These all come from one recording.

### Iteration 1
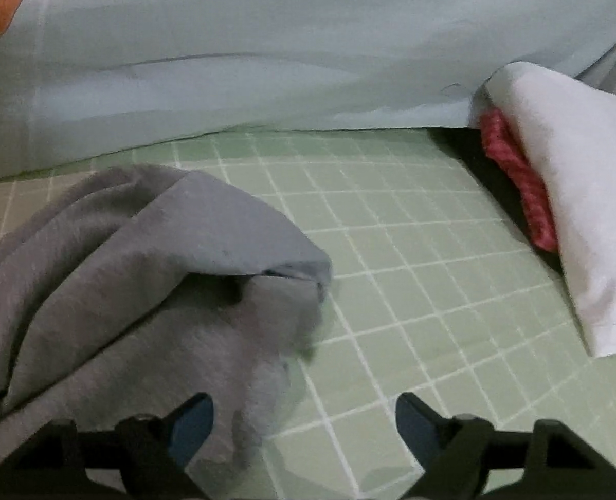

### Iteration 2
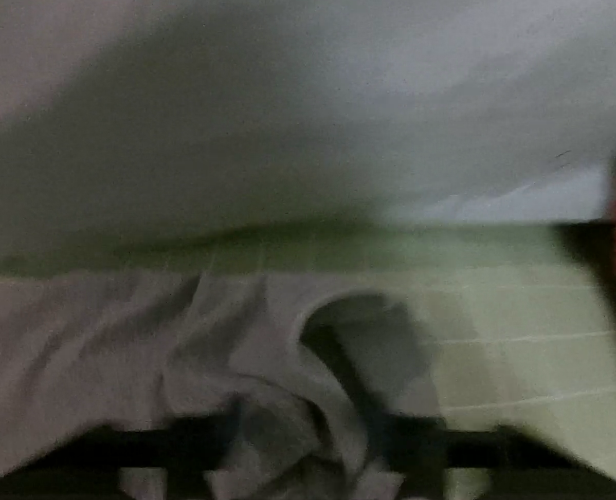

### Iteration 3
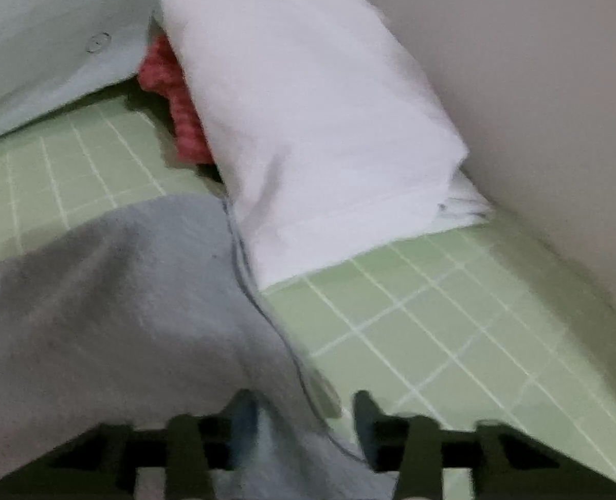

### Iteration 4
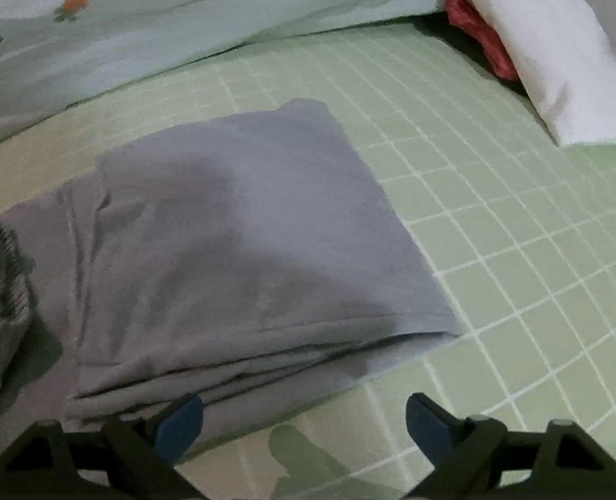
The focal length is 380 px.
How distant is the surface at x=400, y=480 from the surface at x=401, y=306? Roughly 103 millimeters.
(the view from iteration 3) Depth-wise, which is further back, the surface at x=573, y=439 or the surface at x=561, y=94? It would be the surface at x=561, y=94.
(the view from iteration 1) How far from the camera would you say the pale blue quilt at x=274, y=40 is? The camera is 271 millimeters from the pale blue quilt at x=274, y=40.
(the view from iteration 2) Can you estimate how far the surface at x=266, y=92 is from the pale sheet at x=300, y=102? ~19 millimeters
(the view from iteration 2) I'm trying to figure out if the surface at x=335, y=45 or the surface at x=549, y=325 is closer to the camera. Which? The surface at x=335, y=45 sits closer.
